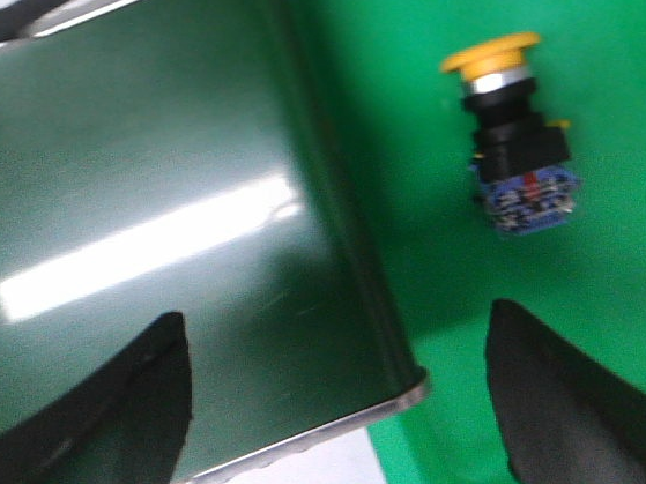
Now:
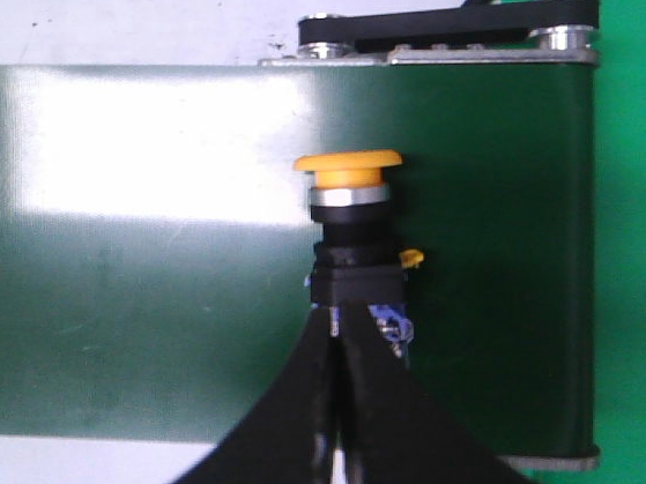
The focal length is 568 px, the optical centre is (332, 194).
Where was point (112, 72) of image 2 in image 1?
out of view
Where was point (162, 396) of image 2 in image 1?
out of view
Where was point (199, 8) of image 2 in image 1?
out of view
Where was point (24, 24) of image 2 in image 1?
out of view
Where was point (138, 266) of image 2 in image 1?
out of view
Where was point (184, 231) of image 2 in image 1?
out of view
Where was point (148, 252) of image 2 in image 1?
out of view
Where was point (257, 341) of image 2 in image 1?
[4, 408]
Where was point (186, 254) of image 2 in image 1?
out of view
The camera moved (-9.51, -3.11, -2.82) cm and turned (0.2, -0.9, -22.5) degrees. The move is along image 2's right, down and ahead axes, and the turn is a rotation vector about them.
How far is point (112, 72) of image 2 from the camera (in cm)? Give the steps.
Same point in image 1: out of view, so can't triangulate
Estimated depth: about 21.9 cm
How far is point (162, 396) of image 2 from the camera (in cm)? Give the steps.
Same point in image 1: out of view, so can't triangulate
Estimated depth: about 21.9 cm
